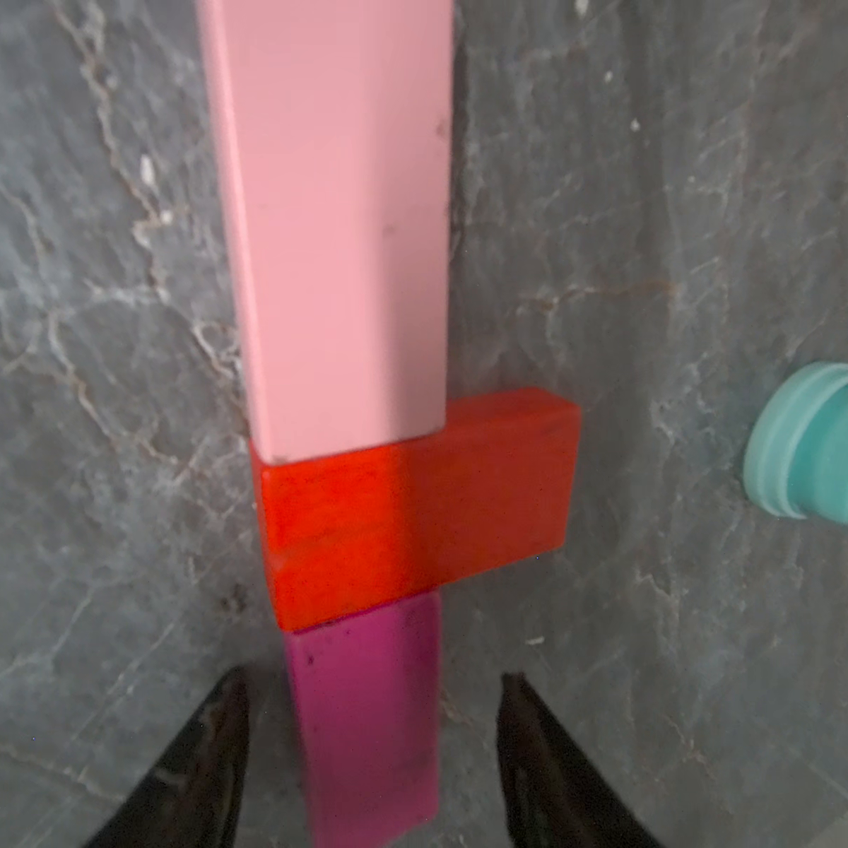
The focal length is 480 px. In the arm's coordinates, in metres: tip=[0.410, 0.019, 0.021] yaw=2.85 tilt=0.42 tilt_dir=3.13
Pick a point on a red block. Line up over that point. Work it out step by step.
Red block: at (415, 507)
Spot straight below the gripper: (382, 696)
Offset right in the picture ≈ 0.003 m
Offset up in the picture ≈ 0.041 m
Picture right, in the arm's axes = (cos(yaw), sin(yaw)) = (cos(2.85), sin(2.85)) = (-0.958, 0.287)
Picture up, in the arm's axes = (-sin(yaw), cos(yaw)) = (-0.287, -0.958)
Move = offset right × picture right + offset up × picture up = 0.003 × (-0.958, 0.287) + 0.041 × (-0.287, -0.958) = (-0.015, -0.038) m
Goal = tip + move = (0.410, 0.019) + (-0.015, -0.038) = (0.395, -0.019) m
Length of the move = √((-0.015)² + (-0.038)²) = 0.041 m
Lined up before moving (within 0.02 m)? 0.041 ≥ 0.02, so no
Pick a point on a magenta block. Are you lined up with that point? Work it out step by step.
Magenta block: at (365, 719)
Spot straight below the gripper: (382, 696)
Offset right in the picture ≈ -0.005 m
Offset up in the picture ≈ 0.000 m
Picture right, in the arm's axes = (cos(yaw), sin(yaw)) = (cos(2.85), sin(2.85)) = (-0.958, 0.287)
Picture up, in the arm's axes = (-sin(yaw), cos(yaw)) = (-0.287, -0.958)
Move = offset right × picture right + offset up × picture up = -0.005 × (-0.958, 0.287) + 0.000 × (-0.287, -0.958) = (0.005, -0.001) m
Goal = tip + move = (0.410, 0.019) + (0.005, -0.001) = (0.415, 0.018) m
Length of the move = √(0.005² + (-0.001)²) = 0.005 m
Lined up (within 0.02 m)? 0.005 < 0.02, so yes
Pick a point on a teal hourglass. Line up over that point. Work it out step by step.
Teal hourglass: at (827, 440)
Spot straight below the gripper: (382, 696)
Offset right in the picture ≈ 0.121 m
Offset up in the picture ≈ 0.035 m
Picture right, in the arm's axes = (cos(yaw), sin(yaw)) = (cos(2.85), sin(2.85)) = (-0.958, 0.287)
Picture up, in the arm's axes = (-sin(yaw), cos(yaw)) = (-0.287, -0.958)
Move = offset right × picture right + offset up × picture up = 0.121 × (-0.958, 0.287) + 0.035 × (-0.287, -0.958) = (-0.126, 0.001) m
Goal = tip + move = (0.410, 0.019) + (-0.126, 0.001) = (0.284, 0.020) m
Length of the move = √((-0.126)² + 0.001²) = 0.126 m
Lined up before moving (within 0.02 m)? 0.126 ≥ 0.02, so no
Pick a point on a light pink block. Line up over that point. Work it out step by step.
Light pink block: at (341, 220)
Spot straight below the gripper: (382, 696)
Offset right in the picture ≈ -0.008 m
Offset up in the picture ≈ 0.082 m
Picture right, in the arm's axes = (cos(yaw), sin(yaw)) = (cos(2.85), sin(2.85)) = (-0.958, 0.287)
Picture up, in the arm's axes = (-sin(yaw), cos(yaw)) = (-0.287, -0.958)
Move = offset right × picture right + offset up × picture up = -0.008 × (-0.958, 0.287) + 0.082 × (-0.287, -0.958) = (-0.016, -0.081) m
Goal = tip + move = (0.410, 0.019) + (-0.016, -0.081) = (0.394, -0.062) m
Length of the move = √((-0.016)² + (-0.081)²) = 0.083 m
Lined up before moving (within 0.02 m)? 0.083 ≥ 0.02, so no
